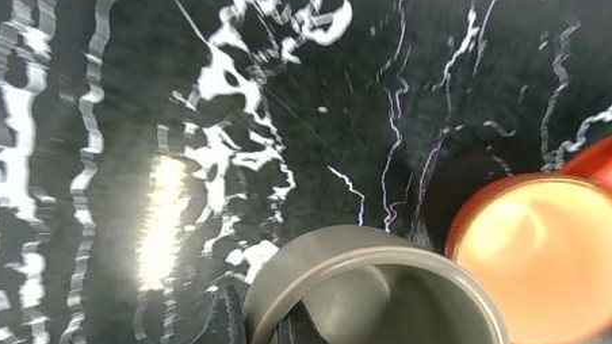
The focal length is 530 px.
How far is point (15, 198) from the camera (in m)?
0.262
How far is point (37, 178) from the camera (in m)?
0.258
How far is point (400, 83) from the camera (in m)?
0.228
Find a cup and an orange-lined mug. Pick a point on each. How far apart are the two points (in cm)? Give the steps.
Cup: at (406, 317), depth ≈ 16.0 cm
Orange-lined mug: at (554, 243), depth ≈ 21.4 cm
Gap in the image plane ≈ 7.7 cm
Depth gap = 21.4 - 16.0 = 5.4 cm
Straight-line distance = sqrt(gap in the image plane^2 + depth gap^2) = sqrt(7.7^2 + 5.4^2) = 9.4 cm
